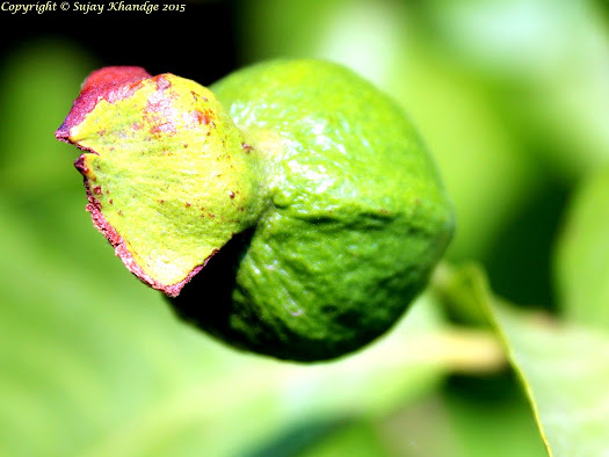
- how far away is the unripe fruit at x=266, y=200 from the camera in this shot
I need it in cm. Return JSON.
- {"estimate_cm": 9.4}
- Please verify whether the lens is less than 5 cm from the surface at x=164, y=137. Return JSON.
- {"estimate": false}
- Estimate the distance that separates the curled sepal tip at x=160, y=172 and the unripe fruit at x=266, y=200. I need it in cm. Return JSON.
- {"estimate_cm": 0.8}
